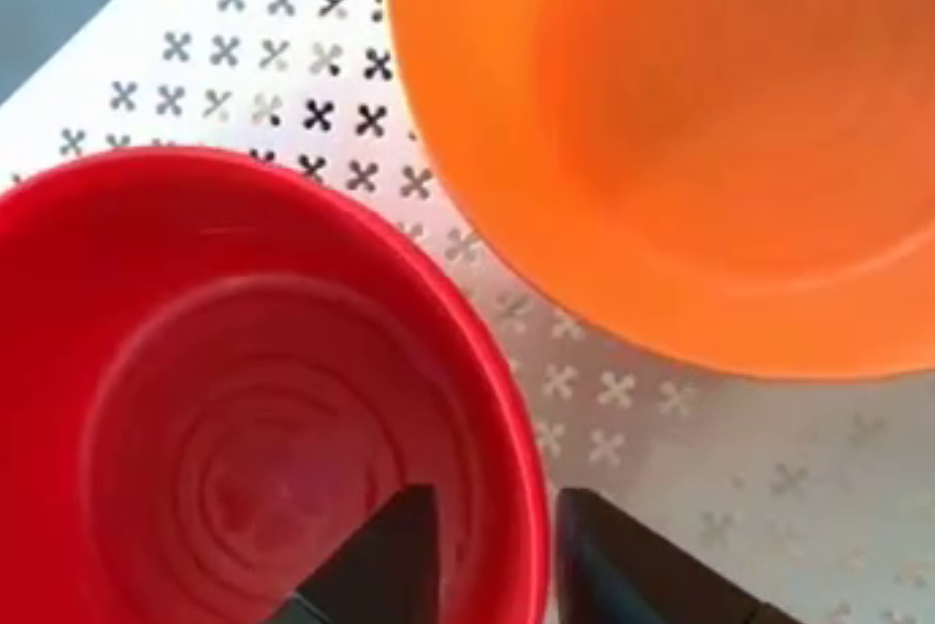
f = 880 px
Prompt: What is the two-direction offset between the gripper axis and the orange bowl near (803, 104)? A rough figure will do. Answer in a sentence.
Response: It's 5 centimetres right and 5 centimetres up in the gripper's frame.

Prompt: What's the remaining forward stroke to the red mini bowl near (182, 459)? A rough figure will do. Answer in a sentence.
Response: In the pointing direction, the distance still to close between the jaws and the red mini bowl near (182, 459) is 4 centimetres.

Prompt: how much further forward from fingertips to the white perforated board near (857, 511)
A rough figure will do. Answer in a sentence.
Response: The approach depth from the fingertips to the white perforated board near (857, 511) is about 4 centimetres.

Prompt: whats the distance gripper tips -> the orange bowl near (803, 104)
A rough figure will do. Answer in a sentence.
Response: The gap from the gripper tips to the orange bowl near (803, 104) is around 9 centimetres.

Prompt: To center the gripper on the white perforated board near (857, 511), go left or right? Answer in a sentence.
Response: The side of the gripper that the white perforated board near (857, 511) is on is the right.

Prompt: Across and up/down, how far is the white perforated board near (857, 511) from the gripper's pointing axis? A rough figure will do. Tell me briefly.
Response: Move 7 centimetres right and 2 centimetres down.

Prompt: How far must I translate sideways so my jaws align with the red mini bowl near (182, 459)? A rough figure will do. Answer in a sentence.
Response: The left/right gap between the gripper fingers and the red mini bowl near (182, 459) measures 5 centimetres left.

